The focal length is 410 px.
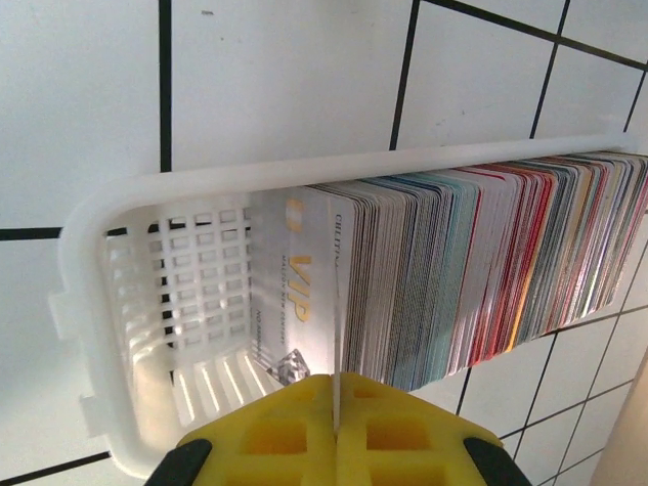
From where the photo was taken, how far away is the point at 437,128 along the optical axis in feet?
0.64

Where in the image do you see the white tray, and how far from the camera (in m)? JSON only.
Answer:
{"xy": [90, 305], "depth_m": 0.107}

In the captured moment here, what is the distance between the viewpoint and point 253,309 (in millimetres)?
173

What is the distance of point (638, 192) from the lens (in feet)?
0.65

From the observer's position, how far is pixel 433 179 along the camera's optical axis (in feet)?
0.47

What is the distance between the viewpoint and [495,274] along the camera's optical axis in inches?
6.30

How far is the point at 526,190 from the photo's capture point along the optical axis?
15.4 centimetres

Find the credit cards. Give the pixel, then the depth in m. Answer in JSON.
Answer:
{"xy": [458, 274], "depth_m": 0.149}

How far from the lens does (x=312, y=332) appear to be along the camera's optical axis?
13.0 centimetres

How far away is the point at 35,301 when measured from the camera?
0.445 ft

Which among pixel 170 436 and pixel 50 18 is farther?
pixel 170 436

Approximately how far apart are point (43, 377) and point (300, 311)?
3.85 inches

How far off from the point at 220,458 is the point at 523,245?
14.5 cm

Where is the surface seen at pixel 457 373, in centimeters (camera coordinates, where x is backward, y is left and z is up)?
(-27.4, -9.1, -8.9)

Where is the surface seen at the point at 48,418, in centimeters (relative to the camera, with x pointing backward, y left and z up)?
(-15.1, 10.4, -6.7)

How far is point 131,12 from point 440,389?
26.3cm

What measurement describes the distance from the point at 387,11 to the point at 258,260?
113 millimetres

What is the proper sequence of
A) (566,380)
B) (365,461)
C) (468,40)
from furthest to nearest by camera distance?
1. (566,380)
2. (468,40)
3. (365,461)
